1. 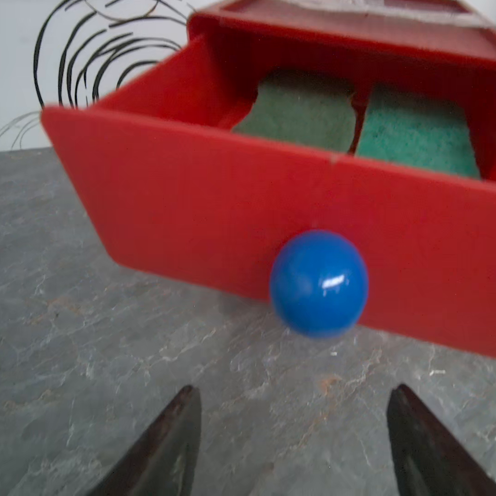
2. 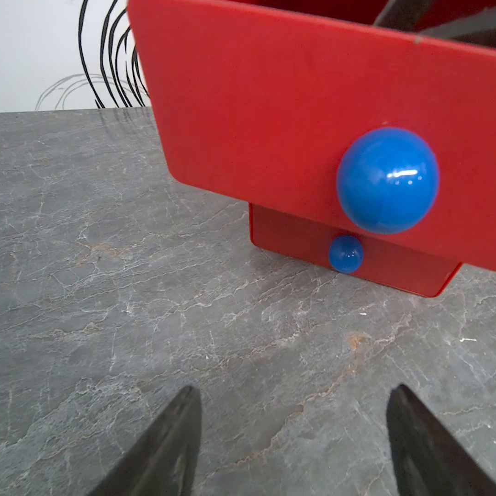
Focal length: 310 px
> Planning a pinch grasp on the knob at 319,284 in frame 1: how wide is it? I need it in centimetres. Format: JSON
{"answer_cm": 3.0}
